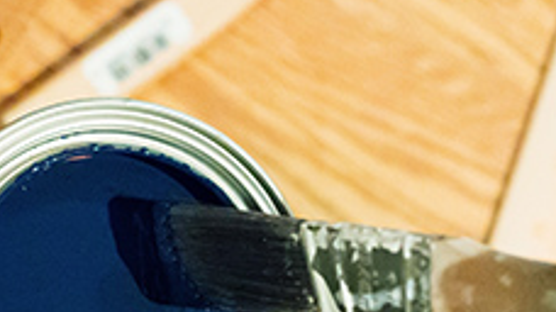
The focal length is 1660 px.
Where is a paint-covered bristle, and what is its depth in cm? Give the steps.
Pixel: (240, 257)
Opposite edges: (157, 218), (313, 296)
Size in the image = √((313 − 157)² + (296 − 218)²) = 174 px
True size ≈ 4.7 cm
Depth = focal length × true size ÷ size in the image = 1660 × 4.7 ÷ 174 = 44.8 cm
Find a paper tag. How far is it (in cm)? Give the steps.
Pixel: (137, 49)
Opposite edges: (91, 84), (186, 13)
Size in the image = √((186 − 91)² + (84 − 13)²) = 119 px
True size ≈ 3.9 cm
Depth = focal length × true size ÷ size in the image = 1660 × 3.9 ÷ 119 = 54.4 cm
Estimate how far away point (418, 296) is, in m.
0.43
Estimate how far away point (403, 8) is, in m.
0.58
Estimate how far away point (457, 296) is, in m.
0.43
